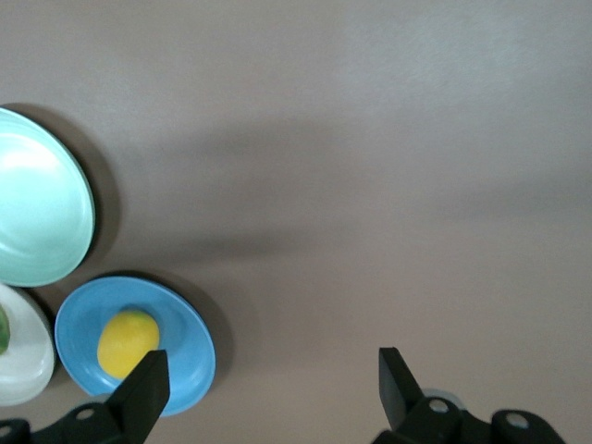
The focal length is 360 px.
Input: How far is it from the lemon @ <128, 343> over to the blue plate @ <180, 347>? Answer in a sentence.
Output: My estimate is 0.066 m.
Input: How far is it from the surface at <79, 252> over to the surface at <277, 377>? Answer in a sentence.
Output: My estimate is 0.278 m.
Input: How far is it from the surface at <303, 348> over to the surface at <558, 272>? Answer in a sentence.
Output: My estimate is 0.290 m.
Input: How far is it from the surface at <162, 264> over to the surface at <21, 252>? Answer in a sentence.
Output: My estimate is 0.168 m.
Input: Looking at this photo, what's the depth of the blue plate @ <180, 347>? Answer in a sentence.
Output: It's roughly 0.440 m from the lens.
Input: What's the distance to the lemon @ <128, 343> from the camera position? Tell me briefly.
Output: Estimated at 0.396 m.
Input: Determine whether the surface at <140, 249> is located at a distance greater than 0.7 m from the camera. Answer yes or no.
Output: no
